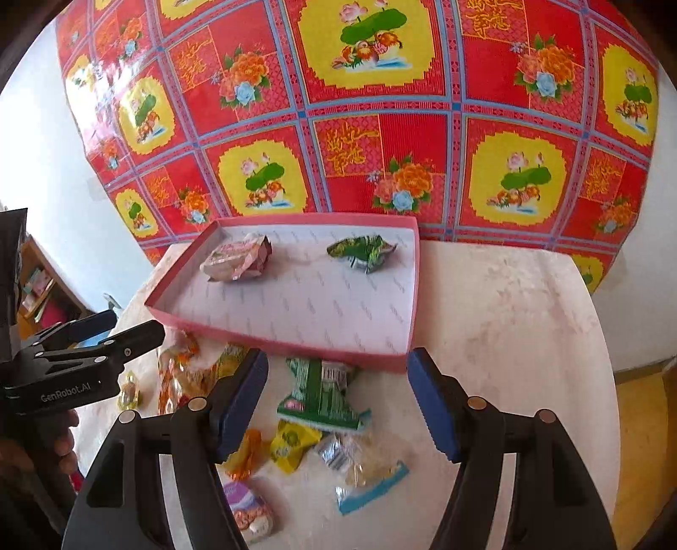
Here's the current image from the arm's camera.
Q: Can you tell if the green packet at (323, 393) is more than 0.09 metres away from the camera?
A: yes
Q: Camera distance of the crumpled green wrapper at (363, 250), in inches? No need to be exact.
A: approximately 10 inches
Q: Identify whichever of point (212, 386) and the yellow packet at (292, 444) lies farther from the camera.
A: point (212, 386)
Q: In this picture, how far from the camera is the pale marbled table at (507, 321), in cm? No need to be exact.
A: approximately 19 centimetres
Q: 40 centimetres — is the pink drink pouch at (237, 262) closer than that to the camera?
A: yes
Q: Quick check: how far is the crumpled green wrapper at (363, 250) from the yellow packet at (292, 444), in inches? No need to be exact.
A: approximately 7 inches
